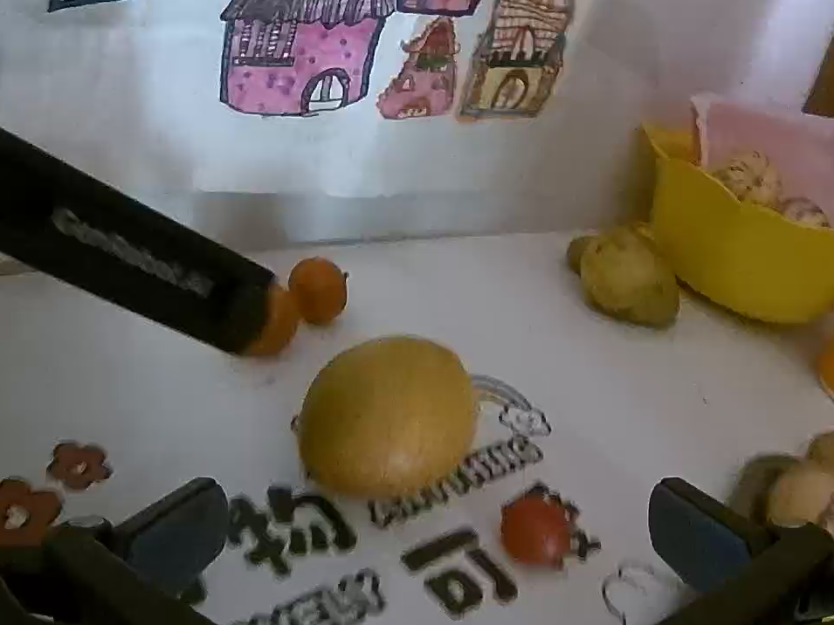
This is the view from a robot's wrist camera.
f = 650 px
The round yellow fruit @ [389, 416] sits 0.200 m from the camera.
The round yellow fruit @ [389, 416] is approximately 0.058 m in width.
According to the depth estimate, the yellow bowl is 0.401 m from the camera.
